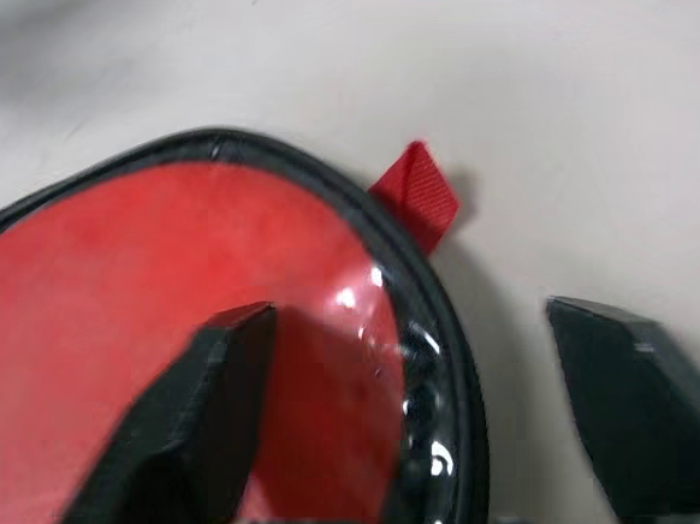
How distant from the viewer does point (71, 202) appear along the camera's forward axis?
0.483ft

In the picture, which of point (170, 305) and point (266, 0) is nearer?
point (170, 305)

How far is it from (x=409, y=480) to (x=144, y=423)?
0.157 ft

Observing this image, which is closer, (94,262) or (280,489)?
(280,489)

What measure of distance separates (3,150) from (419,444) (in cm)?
20.8

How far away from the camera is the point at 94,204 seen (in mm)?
143

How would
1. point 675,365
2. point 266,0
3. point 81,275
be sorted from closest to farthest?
point 675,365, point 81,275, point 266,0

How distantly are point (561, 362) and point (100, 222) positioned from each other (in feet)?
0.419

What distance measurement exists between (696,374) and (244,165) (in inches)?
4.51

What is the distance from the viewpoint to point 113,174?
14.9cm

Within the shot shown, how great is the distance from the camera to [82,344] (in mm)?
119

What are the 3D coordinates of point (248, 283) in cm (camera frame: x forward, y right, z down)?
(11.6, -2.5, 0.5)

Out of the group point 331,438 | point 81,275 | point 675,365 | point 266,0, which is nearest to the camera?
point 675,365

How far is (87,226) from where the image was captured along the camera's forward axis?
0.457 ft

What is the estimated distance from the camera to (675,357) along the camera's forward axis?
0.070 meters

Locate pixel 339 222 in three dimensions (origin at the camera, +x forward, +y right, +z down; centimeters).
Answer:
(11.6, -0.2, -0.9)

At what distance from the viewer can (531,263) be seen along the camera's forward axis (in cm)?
12.3

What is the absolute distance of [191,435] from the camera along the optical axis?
0.199ft

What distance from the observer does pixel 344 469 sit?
9.0 centimetres

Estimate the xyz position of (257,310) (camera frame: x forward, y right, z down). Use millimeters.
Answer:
(101, -19, 10)

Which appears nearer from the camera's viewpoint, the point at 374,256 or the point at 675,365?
the point at 675,365

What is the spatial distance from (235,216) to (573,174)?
0.314ft

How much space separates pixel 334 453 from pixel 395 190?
69 mm
